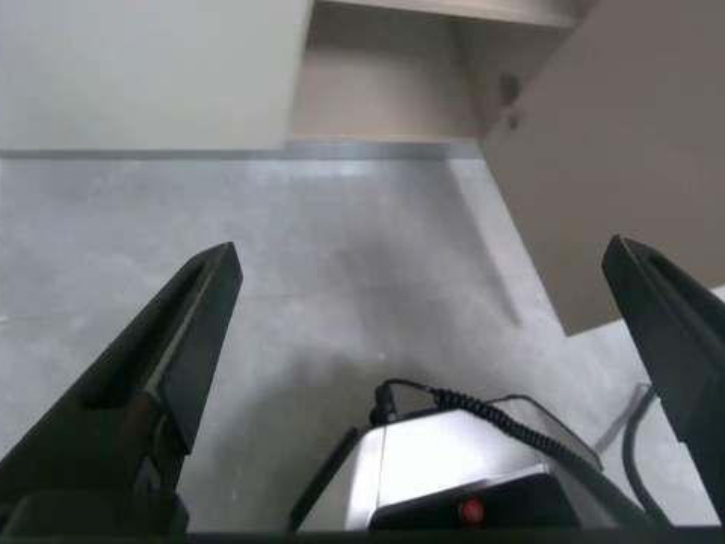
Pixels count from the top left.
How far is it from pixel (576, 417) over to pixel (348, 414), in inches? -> Roughly 17.7 in
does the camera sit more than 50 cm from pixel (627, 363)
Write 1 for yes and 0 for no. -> 1
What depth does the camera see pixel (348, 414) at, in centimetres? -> Roughly 80.8 cm
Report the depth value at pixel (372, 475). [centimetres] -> Roughly 54.7 cm
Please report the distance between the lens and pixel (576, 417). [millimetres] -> Roughly 916 mm
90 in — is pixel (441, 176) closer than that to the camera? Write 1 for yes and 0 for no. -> 1
